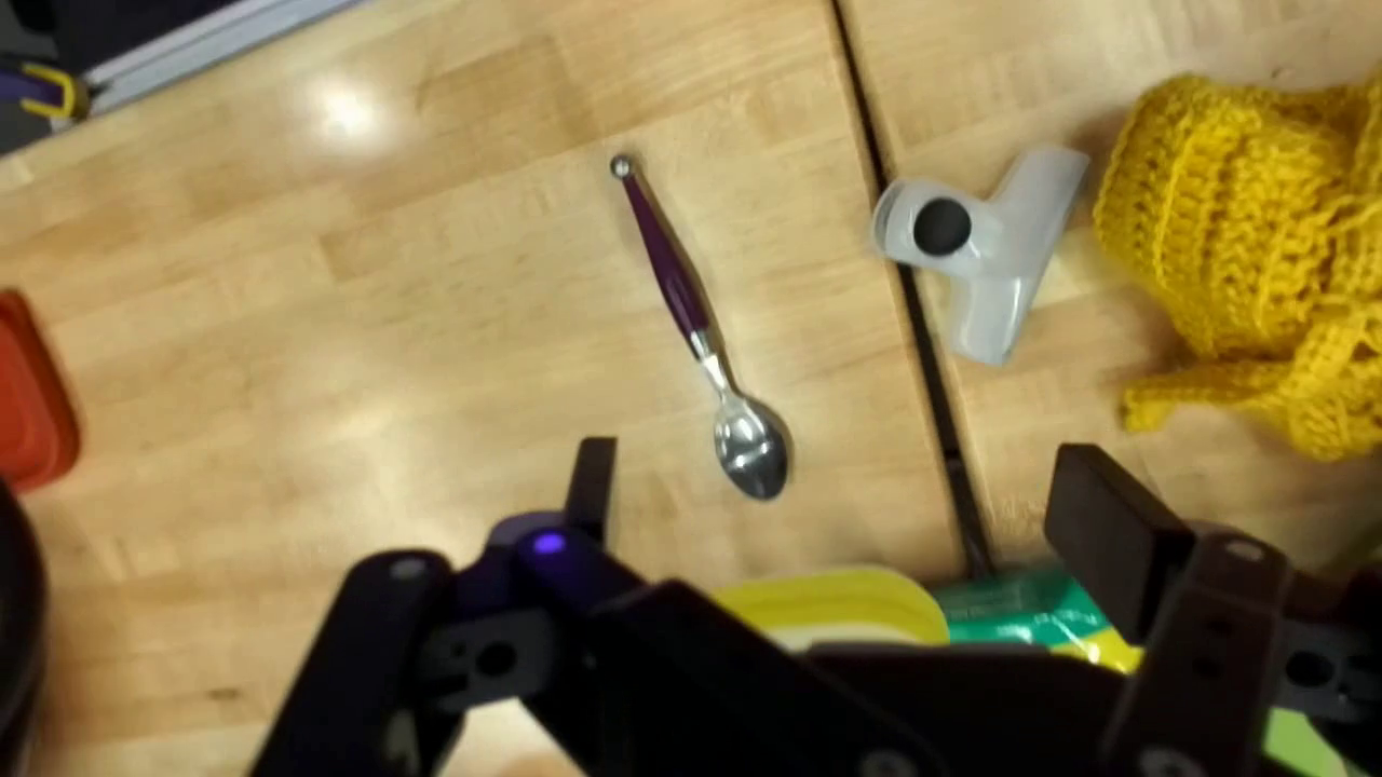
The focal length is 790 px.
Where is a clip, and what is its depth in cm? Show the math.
Pixel: (1004, 253)
Edges: (882, 195), (1047, 265)
Size in pixels = √((1047 − 882)² + (265 − 195)²) = 179 px
Real size ≈ 7.0 cm
Distance = focal length × real size ÷ size in pixels = 790 × 7.0 ÷ 179 = 30.9 cm
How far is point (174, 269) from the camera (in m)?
0.427
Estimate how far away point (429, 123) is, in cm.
37.6
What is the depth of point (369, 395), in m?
0.415
